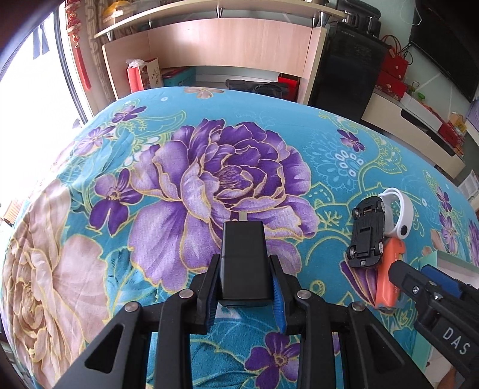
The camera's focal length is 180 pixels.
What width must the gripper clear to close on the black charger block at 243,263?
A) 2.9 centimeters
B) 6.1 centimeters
A)
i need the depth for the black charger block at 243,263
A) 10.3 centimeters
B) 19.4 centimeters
A)
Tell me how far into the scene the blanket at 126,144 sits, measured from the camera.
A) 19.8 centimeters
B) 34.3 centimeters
A)
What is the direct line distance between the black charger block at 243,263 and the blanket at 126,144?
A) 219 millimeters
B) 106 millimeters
A)
